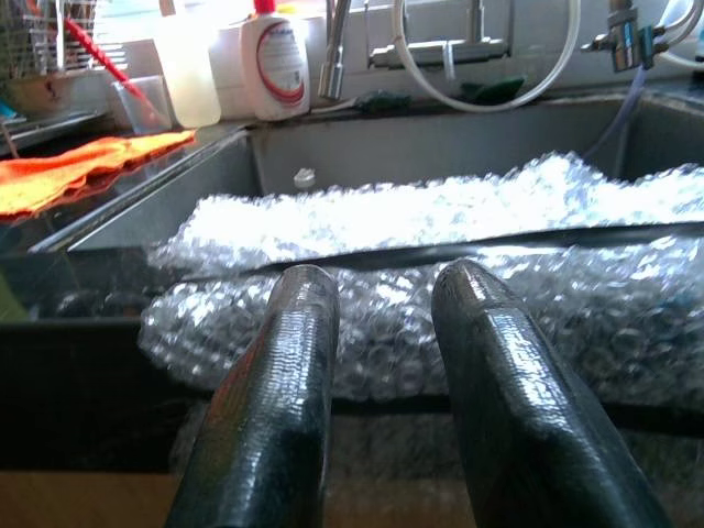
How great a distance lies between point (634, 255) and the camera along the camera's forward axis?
16.0cm

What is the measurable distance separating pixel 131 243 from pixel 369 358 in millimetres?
283

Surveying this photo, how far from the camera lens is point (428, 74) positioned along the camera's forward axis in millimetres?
602

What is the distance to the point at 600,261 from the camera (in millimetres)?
161

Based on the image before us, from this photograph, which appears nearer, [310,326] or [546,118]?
[310,326]

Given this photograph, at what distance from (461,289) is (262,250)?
12.9 centimetres

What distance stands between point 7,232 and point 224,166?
275 mm

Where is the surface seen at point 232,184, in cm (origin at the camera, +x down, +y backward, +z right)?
(-10.6, -57.4, -16.0)

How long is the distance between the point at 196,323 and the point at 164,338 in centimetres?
1.6

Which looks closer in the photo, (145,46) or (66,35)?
(66,35)

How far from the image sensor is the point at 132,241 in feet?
1.202

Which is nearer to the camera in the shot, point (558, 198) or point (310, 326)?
point (310, 326)

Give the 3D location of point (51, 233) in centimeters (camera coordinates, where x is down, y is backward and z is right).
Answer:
(-2.2, -30.6, -21.3)

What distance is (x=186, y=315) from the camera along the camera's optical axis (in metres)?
0.177

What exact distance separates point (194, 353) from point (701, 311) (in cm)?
18.7

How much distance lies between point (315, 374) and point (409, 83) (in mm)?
623

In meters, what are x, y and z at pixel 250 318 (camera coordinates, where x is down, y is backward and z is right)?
(0.020, -0.171, -0.041)

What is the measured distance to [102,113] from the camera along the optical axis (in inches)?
27.50

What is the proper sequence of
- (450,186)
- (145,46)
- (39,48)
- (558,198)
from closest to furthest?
(558,198)
(450,186)
(39,48)
(145,46)

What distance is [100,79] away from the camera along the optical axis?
638 millimetres

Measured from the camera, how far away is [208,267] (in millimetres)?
203

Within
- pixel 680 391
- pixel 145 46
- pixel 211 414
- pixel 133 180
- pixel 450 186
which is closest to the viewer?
pixel 211 414

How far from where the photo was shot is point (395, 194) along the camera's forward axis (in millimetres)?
233
